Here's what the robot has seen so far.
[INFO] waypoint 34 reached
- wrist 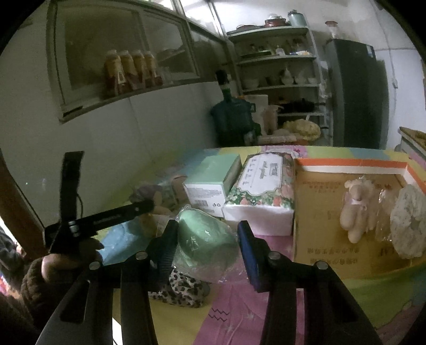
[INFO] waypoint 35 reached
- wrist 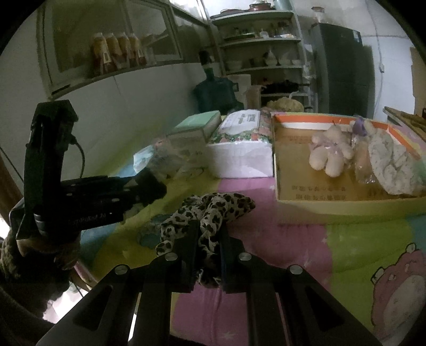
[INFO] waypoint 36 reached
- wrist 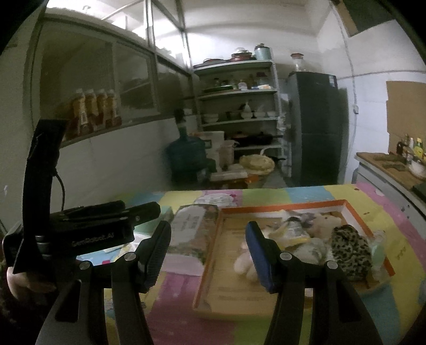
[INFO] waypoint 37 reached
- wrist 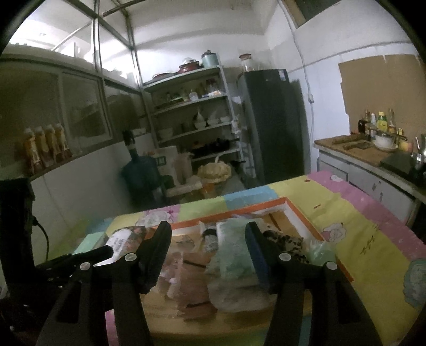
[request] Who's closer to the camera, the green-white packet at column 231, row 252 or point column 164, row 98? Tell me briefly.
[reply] The green-white packet at column 231, row 252, I think.
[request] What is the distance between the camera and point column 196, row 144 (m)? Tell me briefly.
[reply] 2.132 m from the camera.
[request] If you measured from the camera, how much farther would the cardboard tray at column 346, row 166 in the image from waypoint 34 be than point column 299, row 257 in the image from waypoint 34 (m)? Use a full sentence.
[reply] The cardboard tray at column 346, row 166 in the image from waypoint 34 sits 0.078 m further back.
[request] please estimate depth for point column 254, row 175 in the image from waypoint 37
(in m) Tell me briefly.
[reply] 2.313 m.
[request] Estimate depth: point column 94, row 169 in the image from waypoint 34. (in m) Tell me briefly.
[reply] The depth is 0.376 m.
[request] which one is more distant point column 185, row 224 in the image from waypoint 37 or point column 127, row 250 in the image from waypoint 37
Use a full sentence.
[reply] Point column 185, row 224 in the image from waypoint 37 is further away.
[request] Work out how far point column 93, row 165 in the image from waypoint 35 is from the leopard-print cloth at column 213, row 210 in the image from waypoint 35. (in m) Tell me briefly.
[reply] It's about 0.448 m.
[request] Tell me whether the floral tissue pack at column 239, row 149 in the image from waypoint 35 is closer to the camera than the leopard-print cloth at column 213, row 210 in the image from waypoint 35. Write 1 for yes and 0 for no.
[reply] 0
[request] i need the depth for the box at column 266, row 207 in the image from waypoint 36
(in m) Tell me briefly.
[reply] Estimated at 0.328 m.
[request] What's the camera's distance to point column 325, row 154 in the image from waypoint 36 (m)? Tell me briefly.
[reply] 1.624 m, roughly.
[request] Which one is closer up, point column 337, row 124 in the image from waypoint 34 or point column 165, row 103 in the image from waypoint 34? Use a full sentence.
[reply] Point column 165, row 103 in the image from waypoint 34 is nearer.
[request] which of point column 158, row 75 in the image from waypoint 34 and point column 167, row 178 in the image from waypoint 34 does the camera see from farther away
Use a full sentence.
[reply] Point column 158, row 75 in the image from waypoint 34, it's more distant.
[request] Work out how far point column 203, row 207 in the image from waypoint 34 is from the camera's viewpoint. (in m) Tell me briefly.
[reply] Looks like 0.250 m.
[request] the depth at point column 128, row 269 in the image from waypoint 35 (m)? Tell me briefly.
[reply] I'd say 0.065 m.
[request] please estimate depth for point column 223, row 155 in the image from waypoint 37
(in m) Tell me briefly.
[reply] It's roughly 2.088 m from the lens.
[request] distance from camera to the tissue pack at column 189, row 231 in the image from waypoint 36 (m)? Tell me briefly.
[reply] Somewhere near 0.255 m.
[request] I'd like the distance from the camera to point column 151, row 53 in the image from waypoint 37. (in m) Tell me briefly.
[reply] That's 1.785 m.
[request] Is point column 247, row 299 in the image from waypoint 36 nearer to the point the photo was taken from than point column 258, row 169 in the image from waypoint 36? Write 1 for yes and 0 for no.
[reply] 1
